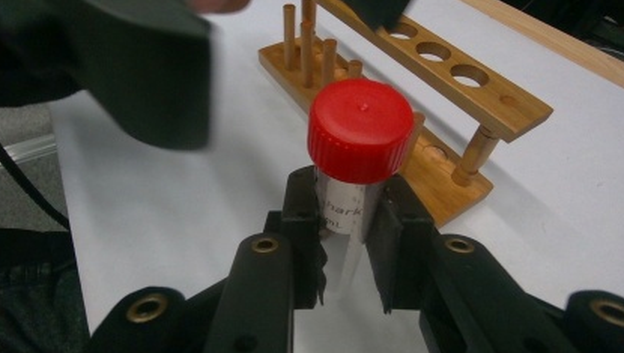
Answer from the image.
Judging by eye, the wooden rack located at (492, 104) is 17.9 cm from the camera.
The nearer to the camera, of the tube located at (354, 200) and pixel (599, 74), is the tube located at (354, 200).
Pixel (260, 116) lies at roughly 29.4 cm from the camera.
In camera coordinates, pixel (266, 108) has a depth of 30.1 cm.
Of the two, pixel (527, 21) and pixel (614, 248), the one nearest the camera is pixel (614, 248).
